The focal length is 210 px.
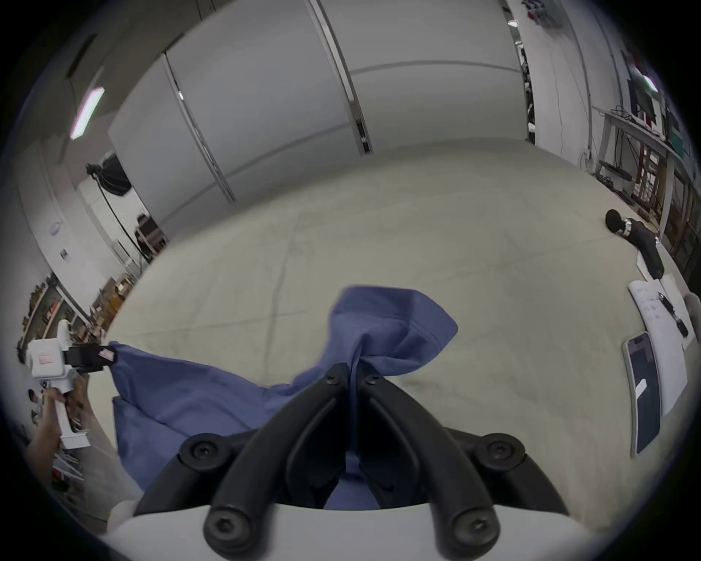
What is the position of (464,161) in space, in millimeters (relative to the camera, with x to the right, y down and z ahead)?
(328, -344, 474)

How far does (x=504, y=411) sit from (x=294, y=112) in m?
1.429

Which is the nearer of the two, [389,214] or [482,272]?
[482,272]

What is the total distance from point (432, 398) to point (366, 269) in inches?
7.27

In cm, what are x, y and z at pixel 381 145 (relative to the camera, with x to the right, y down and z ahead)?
(19.0, -81.2, 107.1)

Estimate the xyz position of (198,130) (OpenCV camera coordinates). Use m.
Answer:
(-1.017, -1.014, 0.899)

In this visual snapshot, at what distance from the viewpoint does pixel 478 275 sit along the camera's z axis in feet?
0.738

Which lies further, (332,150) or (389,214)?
(332,150)

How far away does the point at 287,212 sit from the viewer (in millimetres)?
514

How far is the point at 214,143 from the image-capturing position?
3.251 ft

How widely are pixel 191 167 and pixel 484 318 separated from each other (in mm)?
1801

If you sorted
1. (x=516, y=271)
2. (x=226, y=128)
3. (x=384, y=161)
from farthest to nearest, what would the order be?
(x=226, y=128) → (x=384, y=161) → (x=516, y=271)

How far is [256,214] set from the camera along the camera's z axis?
595 millimetres

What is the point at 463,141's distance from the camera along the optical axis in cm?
64.5

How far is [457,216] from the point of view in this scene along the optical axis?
30.9cm

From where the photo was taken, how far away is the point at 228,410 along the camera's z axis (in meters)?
0.157

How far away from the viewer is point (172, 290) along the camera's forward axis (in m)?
0.457

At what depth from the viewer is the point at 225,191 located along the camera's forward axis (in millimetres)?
1247

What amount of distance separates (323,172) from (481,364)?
76.3 centimetres

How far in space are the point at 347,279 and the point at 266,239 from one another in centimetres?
26.4

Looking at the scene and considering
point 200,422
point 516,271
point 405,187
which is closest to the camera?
point 200,422

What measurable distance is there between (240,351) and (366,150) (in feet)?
4.123
